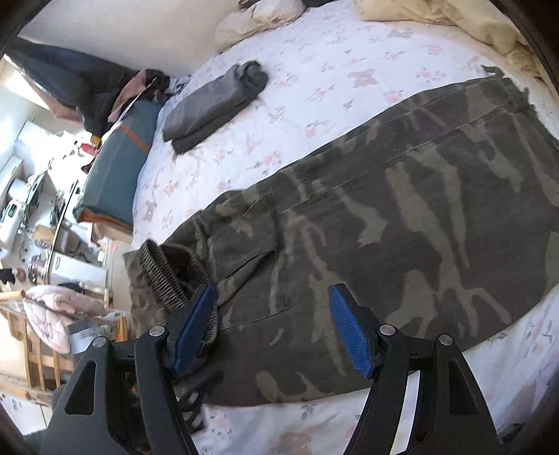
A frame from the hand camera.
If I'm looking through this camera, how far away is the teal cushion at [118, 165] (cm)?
The distance between the lens and the teal cushion at [118, 165] is 60.3 cm.
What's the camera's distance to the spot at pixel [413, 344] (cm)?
In camera coordinates, the spot at pixel [413, 344] has a depth of 6.4 cm.
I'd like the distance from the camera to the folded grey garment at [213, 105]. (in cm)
Measured from the camera, the folded grey garment at [213, 105] is 43.6 cm away.
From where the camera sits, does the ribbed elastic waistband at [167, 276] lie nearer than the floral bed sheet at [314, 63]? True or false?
true
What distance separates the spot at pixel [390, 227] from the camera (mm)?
Looking through the camera, the spot at pixel [390, 227] is about 192 mm away.
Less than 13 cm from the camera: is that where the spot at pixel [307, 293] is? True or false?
false
